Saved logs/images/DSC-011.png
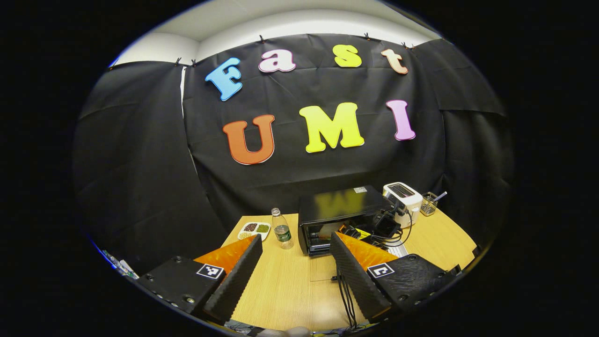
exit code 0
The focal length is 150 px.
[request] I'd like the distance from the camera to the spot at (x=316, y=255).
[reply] Approx. 451 millimeters
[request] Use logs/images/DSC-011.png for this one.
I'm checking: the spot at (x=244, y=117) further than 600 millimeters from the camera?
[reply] Yep
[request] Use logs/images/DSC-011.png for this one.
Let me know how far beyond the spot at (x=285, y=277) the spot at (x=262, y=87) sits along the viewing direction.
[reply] Approx. 327 millimeters
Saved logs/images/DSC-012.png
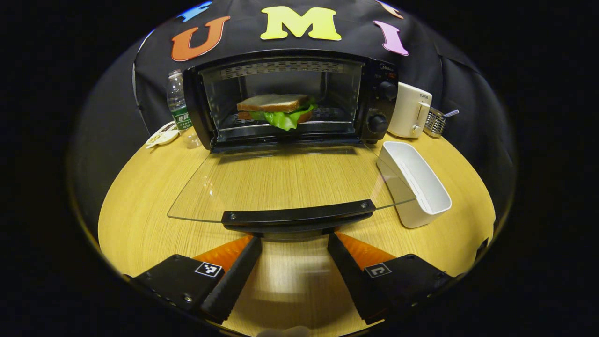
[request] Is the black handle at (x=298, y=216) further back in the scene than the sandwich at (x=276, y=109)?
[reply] Nope
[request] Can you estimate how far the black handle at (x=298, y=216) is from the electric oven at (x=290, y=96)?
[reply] Approx. 228 millimeters
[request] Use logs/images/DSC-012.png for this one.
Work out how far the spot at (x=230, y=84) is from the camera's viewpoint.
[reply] Approx. 252 millimeters
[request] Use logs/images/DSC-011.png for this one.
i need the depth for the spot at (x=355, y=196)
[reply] Approx. 511 millimeters
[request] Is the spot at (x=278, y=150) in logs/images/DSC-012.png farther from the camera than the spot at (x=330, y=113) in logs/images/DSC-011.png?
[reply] Nope
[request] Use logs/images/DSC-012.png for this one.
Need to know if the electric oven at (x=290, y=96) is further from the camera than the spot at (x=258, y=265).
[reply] Yep
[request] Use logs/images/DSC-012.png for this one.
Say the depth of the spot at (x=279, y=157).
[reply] Approx. 239 millimeters
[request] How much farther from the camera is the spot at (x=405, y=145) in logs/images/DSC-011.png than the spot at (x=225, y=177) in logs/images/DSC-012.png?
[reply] 513 millimeters
